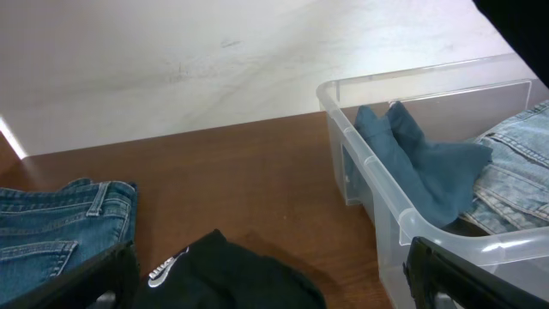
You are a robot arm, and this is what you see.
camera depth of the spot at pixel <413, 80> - 34 cm
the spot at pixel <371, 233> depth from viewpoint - 31 cm
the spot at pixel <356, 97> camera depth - 35 cm
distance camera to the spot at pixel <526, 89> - 37 cm
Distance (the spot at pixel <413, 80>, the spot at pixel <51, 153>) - 76 cm
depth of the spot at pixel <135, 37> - 54 cm
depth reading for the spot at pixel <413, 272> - 9 cm
